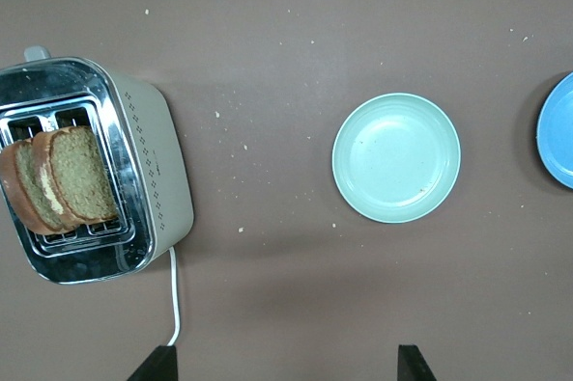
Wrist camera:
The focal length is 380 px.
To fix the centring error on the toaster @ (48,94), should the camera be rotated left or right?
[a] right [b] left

[b] left

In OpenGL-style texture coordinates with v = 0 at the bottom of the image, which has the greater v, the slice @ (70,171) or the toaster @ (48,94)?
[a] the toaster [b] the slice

[a] the toaster

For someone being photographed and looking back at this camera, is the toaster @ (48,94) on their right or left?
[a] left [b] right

[b] right

